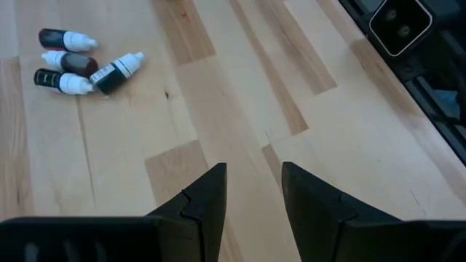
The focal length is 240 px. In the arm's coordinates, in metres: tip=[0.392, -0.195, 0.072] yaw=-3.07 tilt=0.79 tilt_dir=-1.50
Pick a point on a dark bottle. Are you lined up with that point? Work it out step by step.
Dark bottle: at (80, 65)
Where the gripper would land if lowered straight down: (248, 200)
Offset right in the image ≈ -0.144 m
Offset up in the image ≈ 0.110 m
Image right, in the arm's axes = (cos(yaw), sin(yaw)) = (cos(-3.07), sin(-3.07)) = (-0.997, -0.072)
Image up, in the arm's axes = (-sin(yaw), cos(yaw)) = (0.072, -0.997)
Move = offset right * image right + offset up * image up = -0.144 * (-0.997, -0.072) + 0.110 * (0.072, -0.997) = (0.151, -0.099) m
New position = tip + move = (0.392, -0.195) + (0.151, -0.099) = (0.543, -0.294) m
Length of the move = sqrt(0.151^2 + (-0.099)^2) = 0.181 m
Lined up (within 0.02 m)? 0.181 >= 0.02, so no
